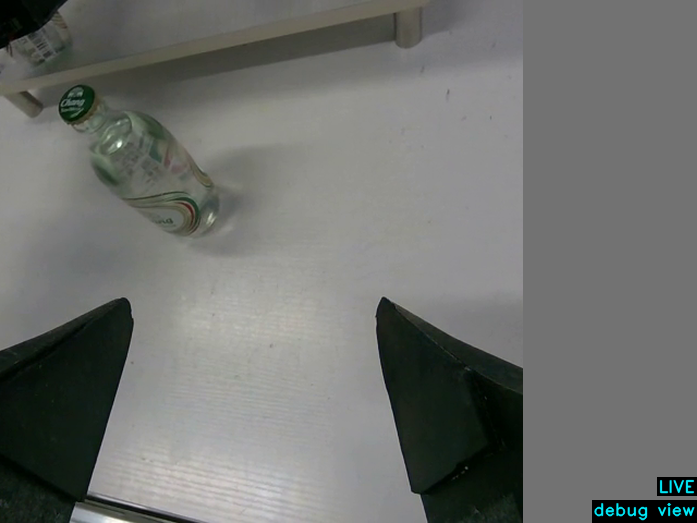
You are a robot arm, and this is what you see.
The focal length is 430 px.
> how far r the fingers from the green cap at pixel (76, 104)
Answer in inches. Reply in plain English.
7.9 in.
